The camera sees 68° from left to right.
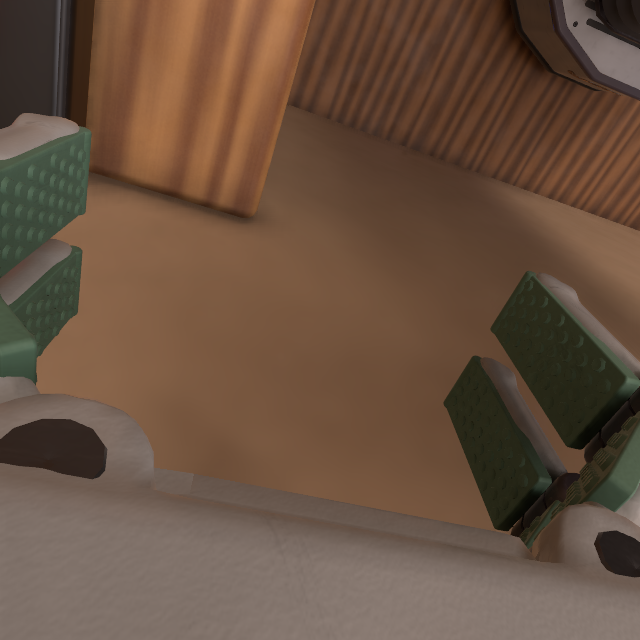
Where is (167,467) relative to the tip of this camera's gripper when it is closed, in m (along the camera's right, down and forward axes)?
(-0.058, 0.070, 0.068)

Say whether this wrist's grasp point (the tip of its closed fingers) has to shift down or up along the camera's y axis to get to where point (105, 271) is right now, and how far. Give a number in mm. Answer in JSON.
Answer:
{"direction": "up", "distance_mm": 23}

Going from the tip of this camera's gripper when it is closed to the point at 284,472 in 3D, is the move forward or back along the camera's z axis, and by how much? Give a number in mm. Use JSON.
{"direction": "forward", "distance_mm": 86}

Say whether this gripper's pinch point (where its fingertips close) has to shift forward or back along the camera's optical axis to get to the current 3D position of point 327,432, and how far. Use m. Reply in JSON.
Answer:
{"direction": "forward", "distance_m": 0.117}

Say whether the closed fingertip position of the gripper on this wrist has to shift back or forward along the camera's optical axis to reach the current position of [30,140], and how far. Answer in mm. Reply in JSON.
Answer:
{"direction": "back", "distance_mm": 42}

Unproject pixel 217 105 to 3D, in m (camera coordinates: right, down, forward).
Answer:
(-0.084, -0.176, 0.385)

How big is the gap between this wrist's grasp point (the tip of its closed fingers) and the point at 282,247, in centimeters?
30.0

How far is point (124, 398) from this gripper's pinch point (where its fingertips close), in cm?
13.3

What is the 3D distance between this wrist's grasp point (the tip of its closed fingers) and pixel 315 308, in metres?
0.22

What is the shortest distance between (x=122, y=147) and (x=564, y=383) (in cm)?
40.4

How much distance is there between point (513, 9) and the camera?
0.97 meters

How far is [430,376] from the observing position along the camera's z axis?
1.065 ft

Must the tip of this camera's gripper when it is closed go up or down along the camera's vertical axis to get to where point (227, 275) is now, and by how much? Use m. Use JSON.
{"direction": "up", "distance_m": 0.025}

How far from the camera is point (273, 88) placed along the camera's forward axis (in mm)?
380

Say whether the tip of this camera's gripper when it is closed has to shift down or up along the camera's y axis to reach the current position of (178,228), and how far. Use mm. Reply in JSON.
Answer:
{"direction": "up", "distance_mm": 67}

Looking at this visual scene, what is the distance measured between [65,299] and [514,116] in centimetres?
126.8

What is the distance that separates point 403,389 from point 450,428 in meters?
0.04

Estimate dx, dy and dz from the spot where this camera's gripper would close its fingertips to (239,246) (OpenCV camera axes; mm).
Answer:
(-62, -54, 266)

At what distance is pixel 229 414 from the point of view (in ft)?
0.77

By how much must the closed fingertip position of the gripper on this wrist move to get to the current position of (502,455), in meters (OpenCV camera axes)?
(0.051, 0.042, -0.011)
